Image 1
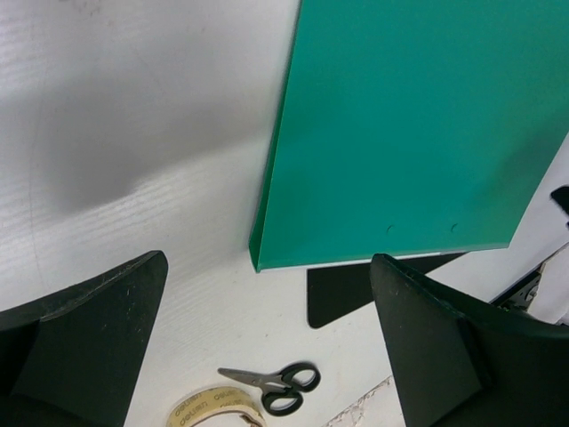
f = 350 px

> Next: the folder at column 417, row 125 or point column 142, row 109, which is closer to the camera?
Point column 142, row 109 is in front.
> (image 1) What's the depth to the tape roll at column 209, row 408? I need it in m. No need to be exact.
Roughly 0.26m.
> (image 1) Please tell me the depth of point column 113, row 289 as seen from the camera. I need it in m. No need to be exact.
Estimated at 0.11m.
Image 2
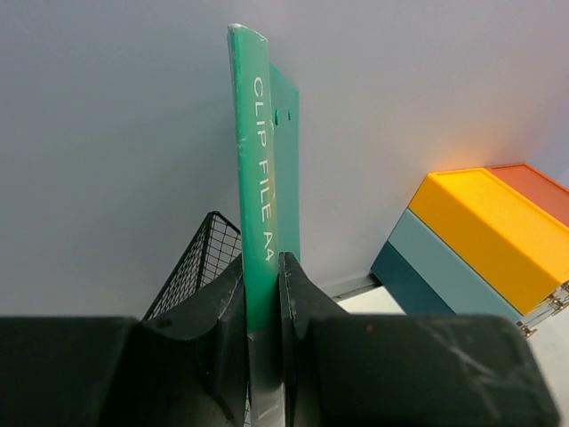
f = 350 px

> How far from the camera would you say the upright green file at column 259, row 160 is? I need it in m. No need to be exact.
It's 0.10m away.
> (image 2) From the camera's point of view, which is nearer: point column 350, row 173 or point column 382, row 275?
Pretty sure it's point column 350, row 173.
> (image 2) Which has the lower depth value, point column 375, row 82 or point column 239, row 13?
Point column 239, row 13 is in front.
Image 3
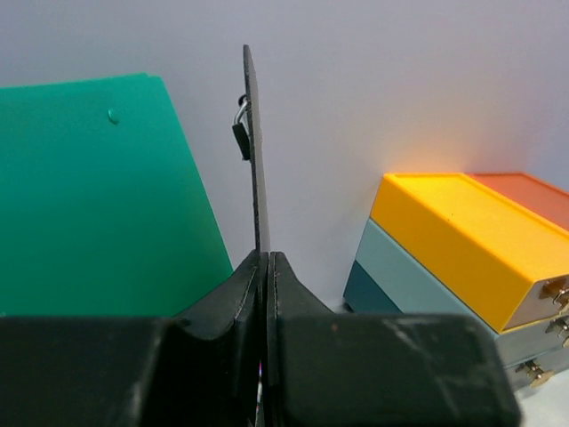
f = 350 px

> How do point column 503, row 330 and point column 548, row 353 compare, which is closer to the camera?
point column 503, row 330
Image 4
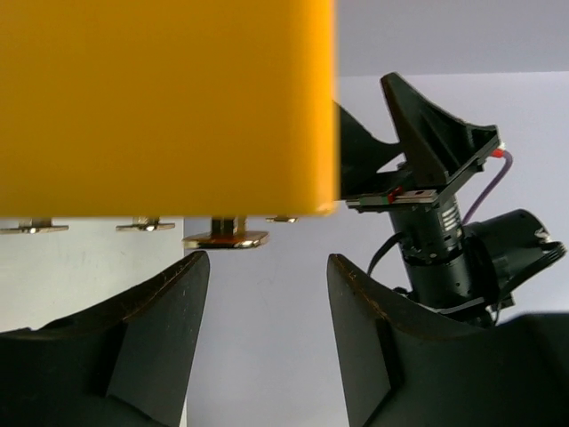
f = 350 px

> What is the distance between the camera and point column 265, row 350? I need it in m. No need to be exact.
Somewhere near 0.64m.
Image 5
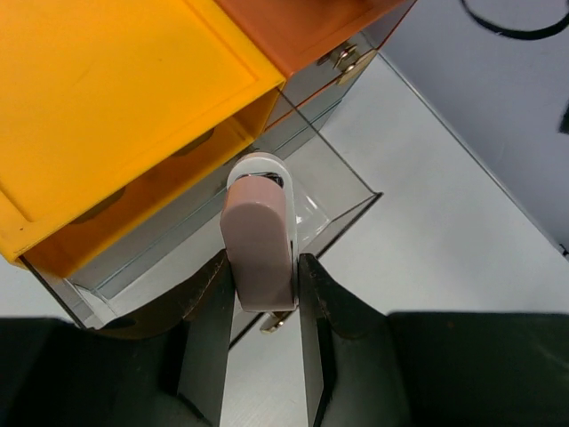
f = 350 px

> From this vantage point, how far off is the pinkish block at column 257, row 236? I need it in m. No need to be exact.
That's 0.12m.
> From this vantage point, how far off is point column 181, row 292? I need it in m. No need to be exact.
The depth is 0.10m.
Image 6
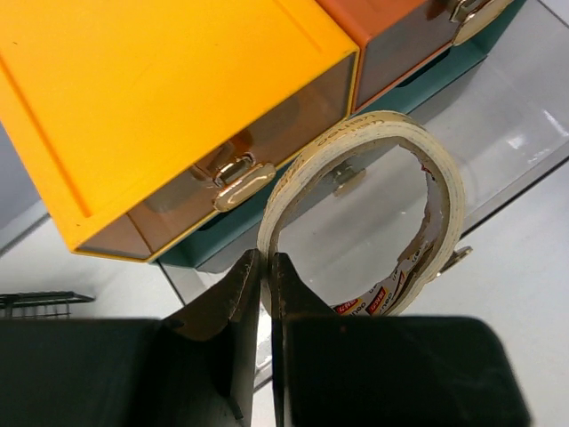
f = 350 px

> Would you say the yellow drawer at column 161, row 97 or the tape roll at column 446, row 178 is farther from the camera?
The yellow drawer sits farther back.
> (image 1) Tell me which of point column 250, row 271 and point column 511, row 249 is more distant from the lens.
That would be point column 511, row 249.
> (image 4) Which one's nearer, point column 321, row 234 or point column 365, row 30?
That would be point column 365, row 30.
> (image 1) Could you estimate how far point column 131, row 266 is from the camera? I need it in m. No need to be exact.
The depth is 0.12m.
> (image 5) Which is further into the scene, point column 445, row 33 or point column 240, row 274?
That would be point column 445, row 33.
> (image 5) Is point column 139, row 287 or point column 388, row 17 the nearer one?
Point column 388, row 17 is nearer the lens.
